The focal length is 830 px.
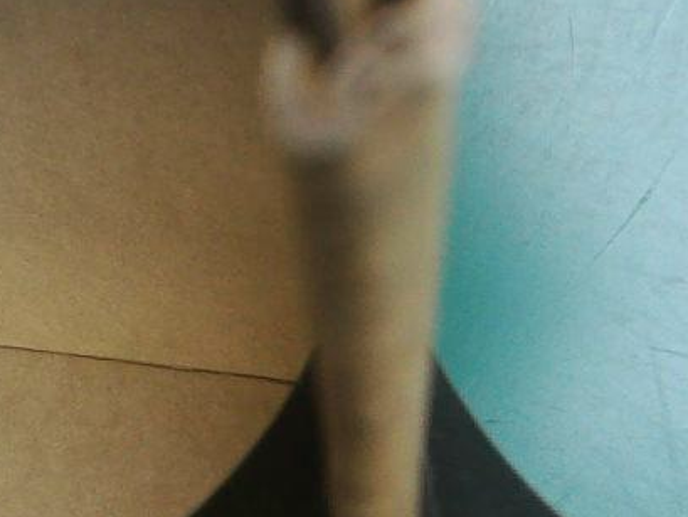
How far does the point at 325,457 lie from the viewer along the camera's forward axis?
0.091 metres

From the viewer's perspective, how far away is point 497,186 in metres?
0.252

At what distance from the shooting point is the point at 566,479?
0.256 metres

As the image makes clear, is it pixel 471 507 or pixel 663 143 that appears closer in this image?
pixel 471 507

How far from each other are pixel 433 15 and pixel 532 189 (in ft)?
0.199

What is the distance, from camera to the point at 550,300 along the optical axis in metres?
0.252

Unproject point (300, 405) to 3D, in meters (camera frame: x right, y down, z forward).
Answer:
(-0.005, 0.017, 0.100)

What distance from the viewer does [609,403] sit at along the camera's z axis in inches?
9.92

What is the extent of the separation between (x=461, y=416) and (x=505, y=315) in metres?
0.162

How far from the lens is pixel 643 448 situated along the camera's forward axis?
0.826ft

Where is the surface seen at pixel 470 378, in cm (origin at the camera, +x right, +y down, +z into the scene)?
(3.9, 3.6, 25.8)

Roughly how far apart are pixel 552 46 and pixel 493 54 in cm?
1.8

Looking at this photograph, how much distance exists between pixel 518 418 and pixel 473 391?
0.016 meters

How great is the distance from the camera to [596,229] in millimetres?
248

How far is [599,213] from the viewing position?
0.248 m

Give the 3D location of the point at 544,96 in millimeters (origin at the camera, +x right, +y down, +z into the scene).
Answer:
(61, -49, 247)

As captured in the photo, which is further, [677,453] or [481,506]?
[677,453]

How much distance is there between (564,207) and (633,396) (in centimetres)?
5.9

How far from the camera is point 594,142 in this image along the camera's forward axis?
0.246 metres

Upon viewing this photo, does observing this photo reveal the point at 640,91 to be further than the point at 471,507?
Yes

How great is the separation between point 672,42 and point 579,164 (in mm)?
44
